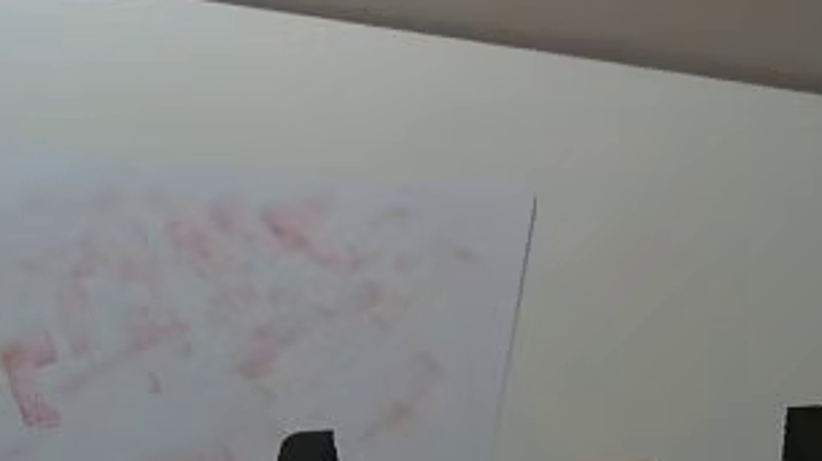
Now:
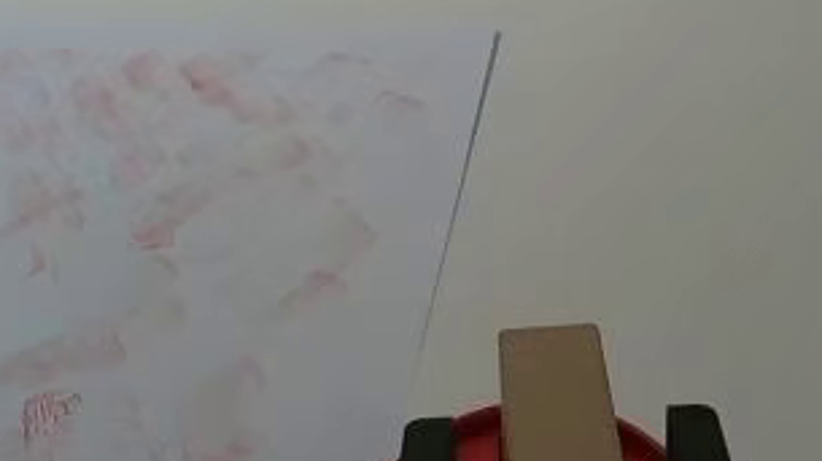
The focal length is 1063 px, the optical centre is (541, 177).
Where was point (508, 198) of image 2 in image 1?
[554, 344]
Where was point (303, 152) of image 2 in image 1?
[376, 296]
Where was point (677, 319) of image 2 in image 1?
[700, 455]
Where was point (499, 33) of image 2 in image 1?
[538, 196]
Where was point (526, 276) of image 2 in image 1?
[573, 413]
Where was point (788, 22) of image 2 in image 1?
[781, 197]
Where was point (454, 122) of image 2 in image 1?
[504, 275]
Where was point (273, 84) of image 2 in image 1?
[346, 233]
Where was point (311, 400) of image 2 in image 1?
out of view
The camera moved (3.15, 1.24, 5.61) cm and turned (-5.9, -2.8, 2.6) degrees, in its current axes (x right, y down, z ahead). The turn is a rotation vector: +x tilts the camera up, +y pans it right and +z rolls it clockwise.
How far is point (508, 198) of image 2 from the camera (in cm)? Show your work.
Same point in image 1: (554, 344)
Lens distortion: small
With the camera's turn undone = (554, 344) rotated by (5.9, 2.8, -2.6) degrees = (611, 232)
Parallax in x = 611 - 508 = 103 px
Pixels from centre = 611 - 541 = 70 px
Depth = (focal length · move right - pixels from centre · move ahead) / parallax = (1063 · 3.15 - 70 · 5.61) / 103 = (3348.45 - 392.7) / 103 = 2955.75 / 103 = 28.7 cm
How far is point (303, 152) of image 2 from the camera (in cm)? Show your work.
Same point in image 1: (376, 296)
Lens distortion: small
With the camera's turn undone = (376, 296) rotated by (5.9, 2.8, -2.6) degrees = (433, 192)
Parallax in x = 433 - 303 = 130 px
Pixels from centre = 433 - 541 = -108 px
Depth = (focal length · move right - pixels from centre · move ahead) / parallax = (1063 · 3.15 - (-108) · 5.61) / 130 = (3348.45 - (-605.88)) / 130 = 3954.33 / 130 = 30.4 cm
